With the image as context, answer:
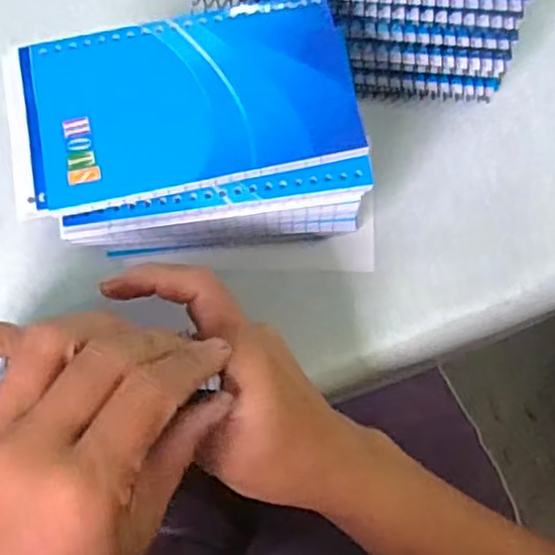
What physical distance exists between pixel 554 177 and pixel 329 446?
0.620 feet

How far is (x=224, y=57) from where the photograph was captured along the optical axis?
0.951 feet

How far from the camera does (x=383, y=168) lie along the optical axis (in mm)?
367

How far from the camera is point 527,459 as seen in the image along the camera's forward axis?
1.121m

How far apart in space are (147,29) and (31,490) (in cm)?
19.6

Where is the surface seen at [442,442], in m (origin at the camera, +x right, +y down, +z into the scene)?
(0.119, 0.119, 0.488)

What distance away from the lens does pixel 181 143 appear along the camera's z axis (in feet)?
0.919

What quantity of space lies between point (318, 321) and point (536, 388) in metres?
0.889

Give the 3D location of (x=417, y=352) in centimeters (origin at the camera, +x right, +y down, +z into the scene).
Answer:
(7.1, 3.8, 34.3)

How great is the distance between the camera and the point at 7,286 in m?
0.353

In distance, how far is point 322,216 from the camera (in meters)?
0.304

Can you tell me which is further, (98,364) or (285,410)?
(285,410)

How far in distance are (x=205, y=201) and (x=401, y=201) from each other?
0.121 meters

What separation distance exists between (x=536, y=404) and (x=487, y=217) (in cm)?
86.3

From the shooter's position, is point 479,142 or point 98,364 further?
point 479,142

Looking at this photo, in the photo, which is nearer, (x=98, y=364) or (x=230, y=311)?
(x=98, y=364)

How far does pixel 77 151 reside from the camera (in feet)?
0.910

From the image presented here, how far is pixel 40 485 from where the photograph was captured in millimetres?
200

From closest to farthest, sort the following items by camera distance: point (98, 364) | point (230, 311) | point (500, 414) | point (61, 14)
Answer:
point (98, 364) < point (230, 311) < point (61, 14) < point (500, 414)

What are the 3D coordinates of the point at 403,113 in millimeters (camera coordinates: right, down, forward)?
(70, -91, 376)

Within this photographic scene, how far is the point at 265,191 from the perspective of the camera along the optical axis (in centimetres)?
28.6

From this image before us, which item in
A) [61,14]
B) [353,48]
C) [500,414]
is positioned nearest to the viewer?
[353,48]

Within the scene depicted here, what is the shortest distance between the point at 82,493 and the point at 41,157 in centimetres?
14.4
